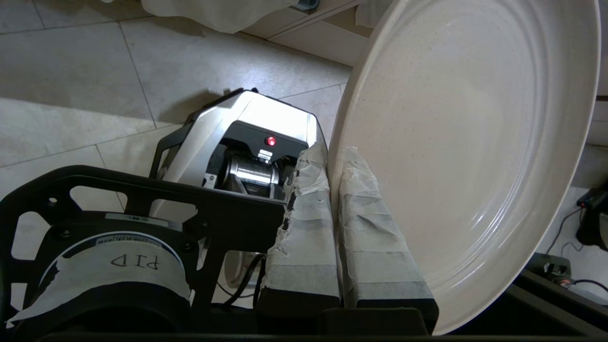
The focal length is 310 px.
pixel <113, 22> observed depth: 88 centimetres.
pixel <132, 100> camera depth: 95 centimetres.
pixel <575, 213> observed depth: 225 centimetres.
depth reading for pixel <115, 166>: 96 centimetres.
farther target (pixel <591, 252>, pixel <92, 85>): Pixel <591, 252>.
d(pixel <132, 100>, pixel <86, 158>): 22 centimetres.
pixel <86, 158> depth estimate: 93 centimetres.
